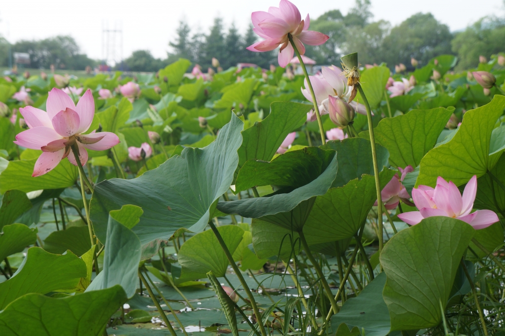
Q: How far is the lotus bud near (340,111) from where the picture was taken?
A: About 53 inches.
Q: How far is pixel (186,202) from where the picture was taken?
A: About 50 inches.
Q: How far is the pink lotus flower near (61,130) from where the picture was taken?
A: About 48 inches.
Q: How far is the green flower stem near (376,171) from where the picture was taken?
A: About 44 inches.
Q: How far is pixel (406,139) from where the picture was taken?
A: About 59 inches.
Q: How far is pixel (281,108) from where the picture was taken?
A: About 57 inches.
